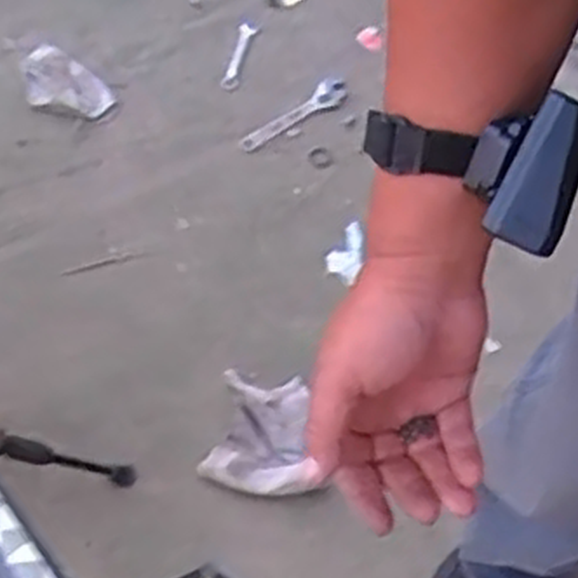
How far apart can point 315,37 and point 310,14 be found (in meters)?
0.048

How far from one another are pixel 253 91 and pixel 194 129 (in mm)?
107

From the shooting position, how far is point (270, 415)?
119.0cm

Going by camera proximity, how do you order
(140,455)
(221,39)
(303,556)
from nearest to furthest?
(303,556) → (140,455) → (221,39)

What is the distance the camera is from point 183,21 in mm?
1477

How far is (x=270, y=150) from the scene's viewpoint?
1386 mm

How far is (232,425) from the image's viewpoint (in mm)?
1177

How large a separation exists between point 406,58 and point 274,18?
1.095 meters

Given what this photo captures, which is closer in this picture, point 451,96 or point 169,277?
point 451,96

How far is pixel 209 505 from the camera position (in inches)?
45.01

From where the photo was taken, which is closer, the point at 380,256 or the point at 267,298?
the point at 380,256

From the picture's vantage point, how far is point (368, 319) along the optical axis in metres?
0.474

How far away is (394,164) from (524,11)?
8.8cm

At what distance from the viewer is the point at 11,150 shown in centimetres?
133.6

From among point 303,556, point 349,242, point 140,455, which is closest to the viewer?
point 303,556

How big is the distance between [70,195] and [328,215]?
349 millimetres

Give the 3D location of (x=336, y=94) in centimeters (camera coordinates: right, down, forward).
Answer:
(7.0, -28.2, 143.3)

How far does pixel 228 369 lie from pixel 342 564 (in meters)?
0.275

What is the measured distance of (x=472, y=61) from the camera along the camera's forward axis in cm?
42.6

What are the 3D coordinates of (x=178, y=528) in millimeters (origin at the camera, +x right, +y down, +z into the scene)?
(-125, 271, 1128)

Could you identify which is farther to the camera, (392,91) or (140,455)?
(140,455)

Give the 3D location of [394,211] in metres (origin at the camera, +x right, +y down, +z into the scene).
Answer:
(0.050, -0.037, 0.465)

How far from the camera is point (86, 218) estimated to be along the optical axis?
1.344 meters
